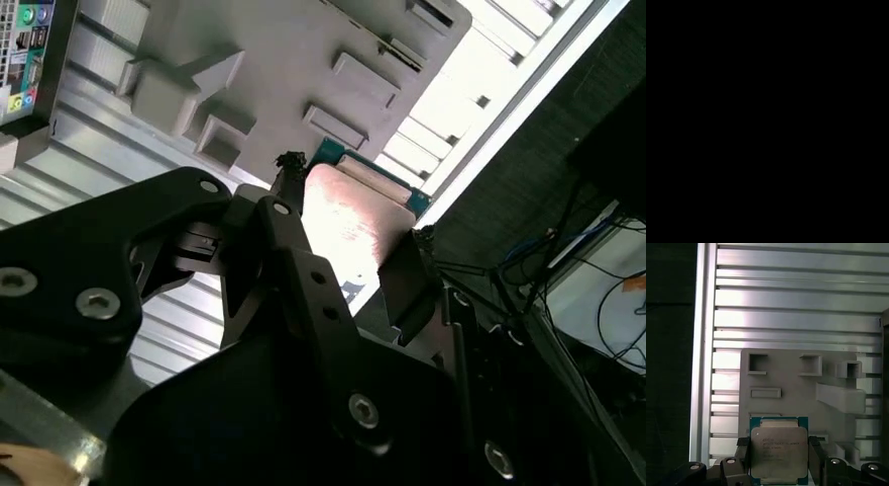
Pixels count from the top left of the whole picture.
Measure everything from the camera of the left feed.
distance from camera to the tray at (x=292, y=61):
32 cm
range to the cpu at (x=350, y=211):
14 cm
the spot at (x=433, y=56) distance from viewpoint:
32 cm
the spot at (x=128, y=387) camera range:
6 cm
